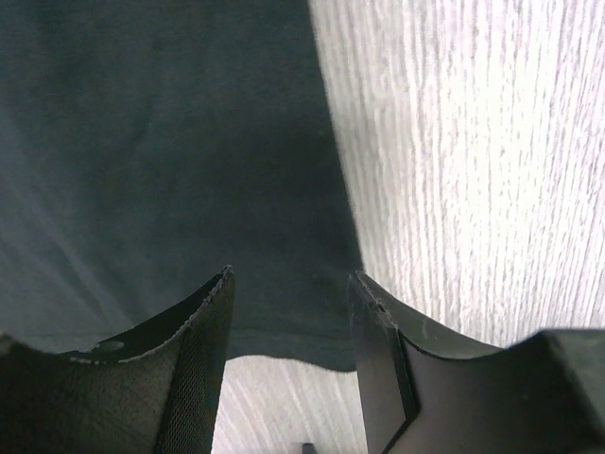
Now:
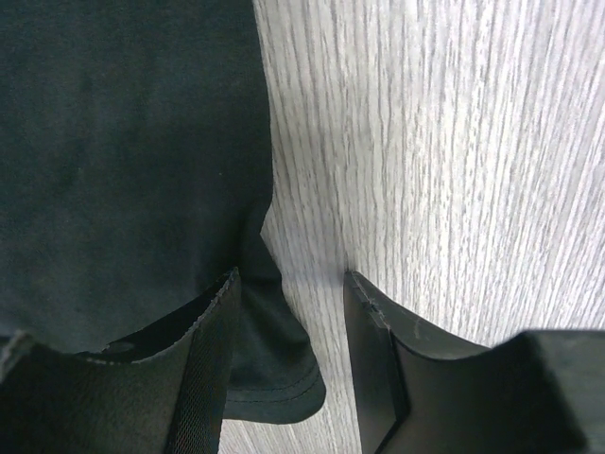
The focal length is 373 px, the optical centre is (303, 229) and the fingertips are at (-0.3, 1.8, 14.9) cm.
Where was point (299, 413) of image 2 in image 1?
[347, 364]
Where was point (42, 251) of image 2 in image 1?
[119, 199]
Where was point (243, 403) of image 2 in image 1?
[298, 345]
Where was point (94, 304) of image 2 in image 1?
[161, 251]
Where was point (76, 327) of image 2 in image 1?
[146, 274]
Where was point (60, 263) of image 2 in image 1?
[133, 211]
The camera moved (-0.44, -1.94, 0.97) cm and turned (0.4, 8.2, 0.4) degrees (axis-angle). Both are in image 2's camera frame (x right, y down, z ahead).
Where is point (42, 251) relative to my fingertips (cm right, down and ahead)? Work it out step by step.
In image 1: (119, 199)
Lens distortion: small
With the camera's turn undone = (119, 199) rotated by (-0.4, -8.2, -0.4) degrees = (47, 201)
Disparity in y = 201 - 251 = -50 px
Pixels from centre = 201 - 229 = -28 px
Depth = (focal length * move down - pixels from centre * move ahead) / disparity = (373 * (-1.94) - (-28) * 0.97) / (-50) = (-723.62 - (-27.16)) / (-50) = -696.46 / (-50) = 13.9 cm
Right of the camera: about -9.9 cm
Down from the camera: about 0.8 cm
Offset = (right, down, depth) - fingertips = (-9.9, 0.8, 13.9) - (-0.3, 1.8, 14.9) = (-9.6, -1.0, -1.0) cm
Between the fingers? no
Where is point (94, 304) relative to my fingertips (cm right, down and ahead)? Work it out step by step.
In image 1: (161, 251)
Lens distortion: small
With the camera's turn undone = (161, 251) rotated by (-0.4, -8.2, -0.4) degrees = (96, 256)
Disparity in y = 256 - 304 = -48 px
Pixels from centre = 256 - 229 = 27 px
Depth = (focal length * move down - pixels from centre * move ahead) / disparity = (373 * (-1.94) - 27 * 0.97) / (-48) = (-723.62 - 26.19) / (-48) = -749.81 / (-48) = 15.6 cm
Right of the camera: about -8.9 cm
Down from the camera: about 3.2 cm
Offset = (right, down, depth) - fingertips = (-8.9, 3.2, 15.6) - (-0.3, 1.8, 14.9) = (-8.6, 1.4, 0.7) cm
Between the fingers? no
